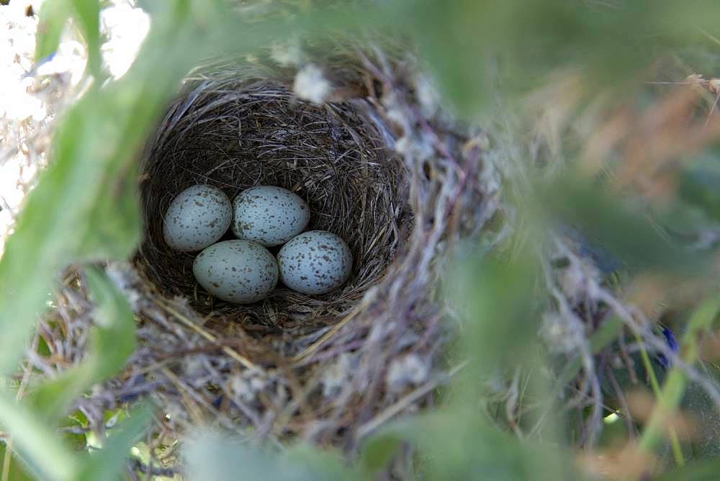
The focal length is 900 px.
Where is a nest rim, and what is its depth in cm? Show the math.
Pixel: (288, 159)
Edge pixels: (147, 148), (409, 230)
Span in the image = √((409 − 147)² + (230 − 148)²) = 275 px
Actual span ≈ 6.7 cm
Depth = focal length × actual span / span in the image = 900 × 6.7 / 275 = 21.9 cm
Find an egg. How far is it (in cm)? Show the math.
Pixel: (236, 271)
Edge pixels: (192, 265), (277, 276)
Span in the image = √((277 − 192)² + (276 − 265)²) = 86 px
Actual span ≈ 2.0 cm
Depth = focal length × actual span / span in the image = 900 × 2.0 / 86 = 20.9 cm
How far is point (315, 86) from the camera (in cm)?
15.3
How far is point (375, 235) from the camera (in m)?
0.221
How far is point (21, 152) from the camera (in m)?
0.173
